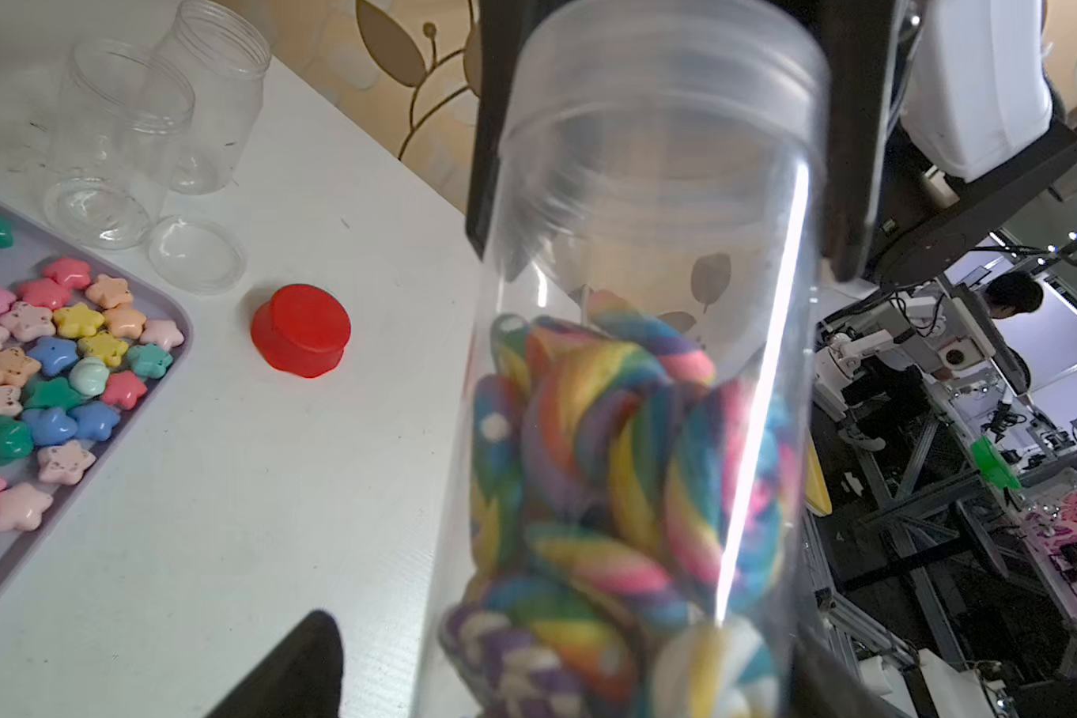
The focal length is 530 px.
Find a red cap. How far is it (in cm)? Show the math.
Position in the image: (300, 330)
Opposite edges: (270, 364), (336, 298)
Apparent size = √((336 − 270)² + (364 − 298)²) = 93 px
Physical size ≈ 7.0 cm
Depth = focal length × physical size / apparent size = 530 × 7.0 / 93 = 39.9 cm
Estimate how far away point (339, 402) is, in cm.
43.4
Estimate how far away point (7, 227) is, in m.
0.326
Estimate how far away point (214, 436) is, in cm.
35.5
